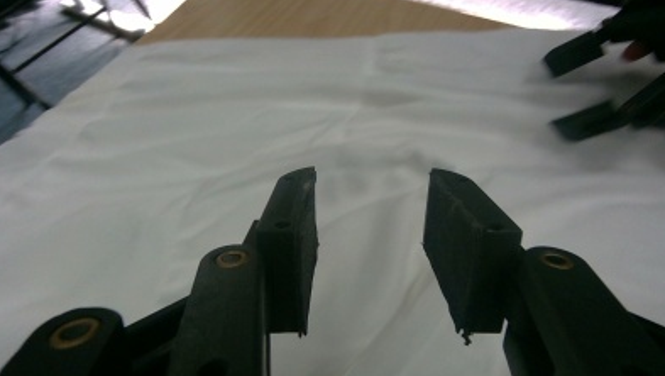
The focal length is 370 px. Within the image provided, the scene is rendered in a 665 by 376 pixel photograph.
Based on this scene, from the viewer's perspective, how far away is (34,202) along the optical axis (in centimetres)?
32.0

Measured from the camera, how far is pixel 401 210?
0.268 metres

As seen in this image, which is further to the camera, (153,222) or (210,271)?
(153,222)

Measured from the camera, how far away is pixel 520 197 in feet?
0.851

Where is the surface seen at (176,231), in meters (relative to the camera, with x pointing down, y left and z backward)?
(0.033, 0.120, -0.285)

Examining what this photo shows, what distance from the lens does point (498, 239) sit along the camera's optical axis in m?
0.073

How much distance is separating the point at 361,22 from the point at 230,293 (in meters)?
0.382

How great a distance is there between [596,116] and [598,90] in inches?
2.85

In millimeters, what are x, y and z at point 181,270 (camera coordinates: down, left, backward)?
(60, 109, -267)

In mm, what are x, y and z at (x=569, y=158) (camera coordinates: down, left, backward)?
(-22, -177, -269)

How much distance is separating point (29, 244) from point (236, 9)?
0.317 metres

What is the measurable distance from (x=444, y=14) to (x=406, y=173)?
0.204 metres

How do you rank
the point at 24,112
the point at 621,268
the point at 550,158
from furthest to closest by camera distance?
the point at 24,112, the point at 550,158, the point at 621,268

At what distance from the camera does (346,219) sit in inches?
10.64

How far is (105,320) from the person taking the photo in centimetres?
5.8

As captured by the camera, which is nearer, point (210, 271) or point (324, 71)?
point (210, 271)

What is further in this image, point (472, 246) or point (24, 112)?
point (24, 112)

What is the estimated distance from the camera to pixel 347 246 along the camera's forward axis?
259 millimetres

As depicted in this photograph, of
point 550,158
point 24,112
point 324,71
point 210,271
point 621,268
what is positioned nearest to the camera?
point 210,271

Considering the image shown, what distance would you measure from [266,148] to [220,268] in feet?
0.832

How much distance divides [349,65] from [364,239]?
18.3cm

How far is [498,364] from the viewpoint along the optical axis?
207 millimetres

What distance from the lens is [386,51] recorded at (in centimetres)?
36.1
